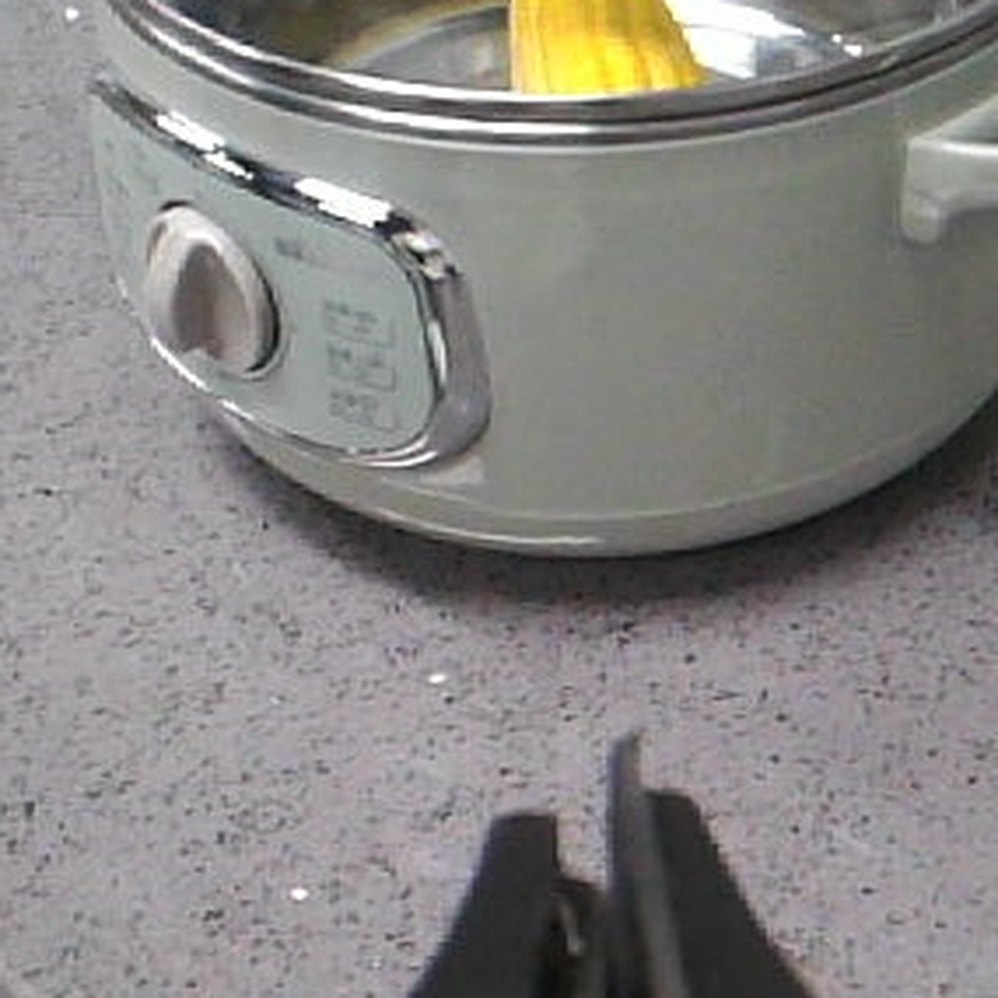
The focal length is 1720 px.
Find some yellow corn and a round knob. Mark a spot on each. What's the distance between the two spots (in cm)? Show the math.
Yellow corn: pixel (590, 19), depth ≈ 43.7 cm
Round knob: pixel (208, 299), depth ≈ 37.5 cm
Gap across the image ≈ 11.4 cm
Depth gap = 43.7 - 37.5 = 6.2 cm
Total distance = sqrt(gap across the image^2 + depth gap^2) = sqrt(11.4^2 + 6.2^2) = 13.0 cm
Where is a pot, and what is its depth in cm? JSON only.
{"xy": [667, 316], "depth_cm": 35.4}
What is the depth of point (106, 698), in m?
0.407
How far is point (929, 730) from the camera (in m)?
0.391
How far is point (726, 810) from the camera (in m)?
0.377
